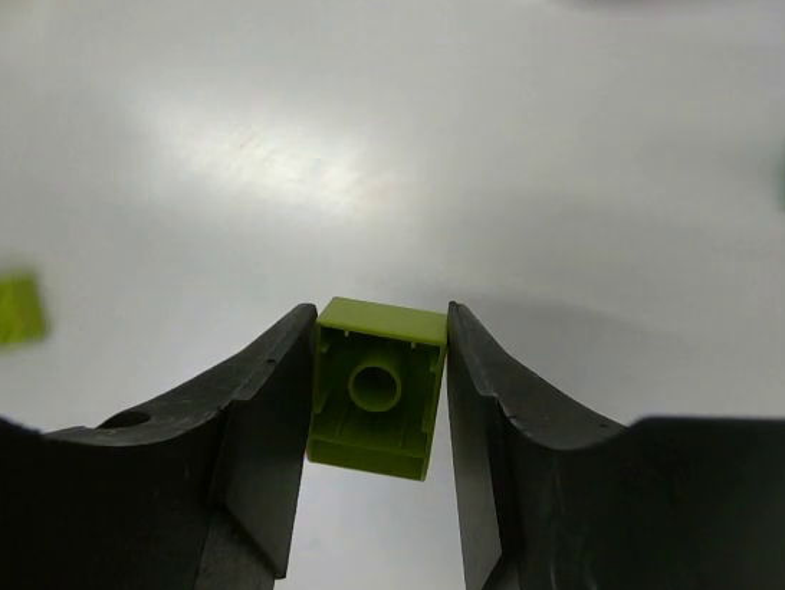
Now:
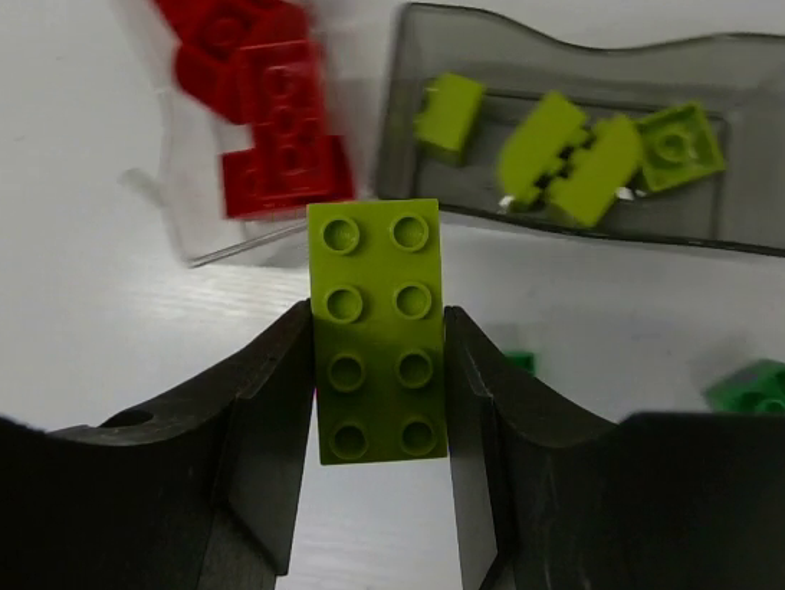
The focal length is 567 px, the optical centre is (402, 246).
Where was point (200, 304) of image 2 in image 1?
[483, 33]
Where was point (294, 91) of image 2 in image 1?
out of view
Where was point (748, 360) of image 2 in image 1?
out of view
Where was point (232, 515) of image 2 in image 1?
on the gripper
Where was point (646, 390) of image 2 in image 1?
out of view
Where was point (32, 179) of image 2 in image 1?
out of view
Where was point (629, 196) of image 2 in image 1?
out of view
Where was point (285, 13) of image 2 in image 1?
out of view
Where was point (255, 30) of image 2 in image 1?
out of view
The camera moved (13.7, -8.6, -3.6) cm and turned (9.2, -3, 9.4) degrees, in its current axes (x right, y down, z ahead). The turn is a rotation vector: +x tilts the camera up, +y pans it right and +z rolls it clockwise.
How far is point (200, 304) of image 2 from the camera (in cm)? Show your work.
Match in image 1: (483, 33)
Lens distortion: small
Corrected for the turn = (483, 33) rotated by (-9.2, 3, -9.4) degrees = (482, 118)
Shift in x = 482 - 200 = 282 px
Pixels from centre = 482 - 402 = 80 px
Depth = (focal length · move right - pixels from centre · move ahead) / shift = (567 · 13.7 - 80 · (-3.6)) / 282 = (7767.9 - (-288)) / 282 = 8055.9 / 282 = 28.6 cm
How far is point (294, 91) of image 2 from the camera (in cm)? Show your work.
Match in image 1: out of view, so can't triangulate
Depth ≈ 23.2 cm
